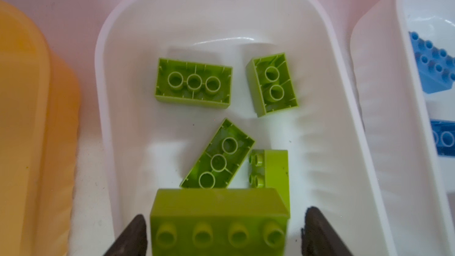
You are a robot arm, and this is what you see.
From the wrist camera, does the green lego at (190, 83) show up left or right of the gripper? Reply in plain English. -> Measured against the claw, the green lego at (190, 83) lies left.
Give me the side offset to the green brick at (212, 172), measured from the fingertips. (in cm) Reply in plain English. -> Compared with the fingertips, the green brick at (212, 172) sits off to the side by 0.6 centimetres right.
TCP to the studs-up blue brick at (436, 64), side/vertical/depth components, in cm? Reply in plain English. -> Expressed in the hand's own frame, the displacement to the studs-up blue brick at (436, 64) is 22.4 centimetres right, 3.7 centimetres up and 13.2 centimetres forward.
3 centimetres forward along the gripper axis — would that still leave it short of the green brick at (212, 172)? Return a boolean. -> true
What is the vertical displacement of the green lego at (190, 83) from the gripper axis in the end effector's frame, in cm? Reply in plain English. -> Looking through the wrist camera, the vertical separation between the gripper's forward line and the green lego at (190, 83) is 2.7 centimetres up.
Along the approach axis only, how far from the fingertips to the green lego at (190, 83), in cm? Reply in plain English. -> Counting only the direction the gripper points, the green lego at (190, 83) is ahead of the jaw tips by 11.0 centimetres.
